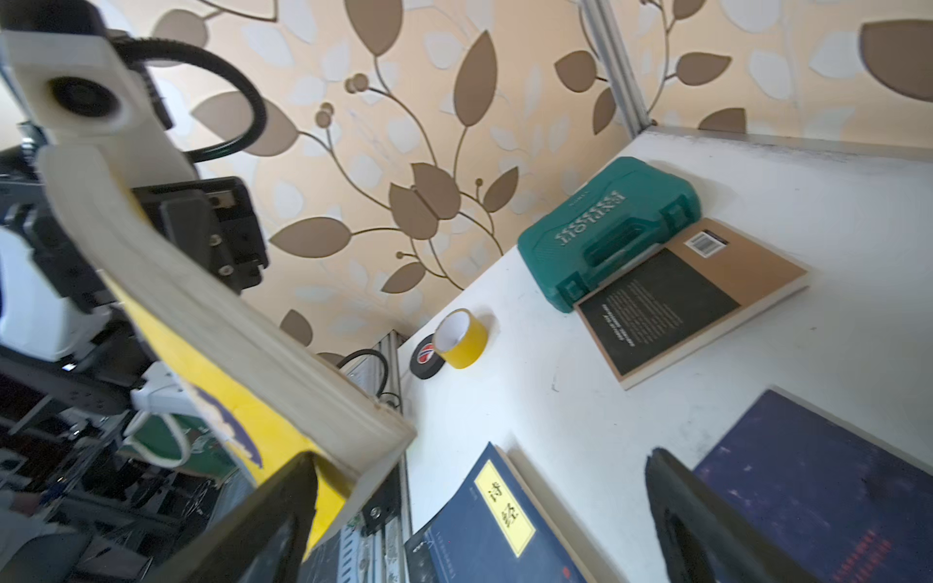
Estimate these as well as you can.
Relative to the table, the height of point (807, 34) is 111 mm.
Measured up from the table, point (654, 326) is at 18 mm.
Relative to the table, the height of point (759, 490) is 24 mm.
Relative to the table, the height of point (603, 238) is 45 mm.
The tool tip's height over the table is 284 mm.
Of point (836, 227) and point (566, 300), point (566, 300) is higher.
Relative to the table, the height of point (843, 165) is 0 mm.
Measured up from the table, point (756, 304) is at 16 mm.
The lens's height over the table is 364 mm.
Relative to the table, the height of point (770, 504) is 27 mm.
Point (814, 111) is 15 mm above the table.
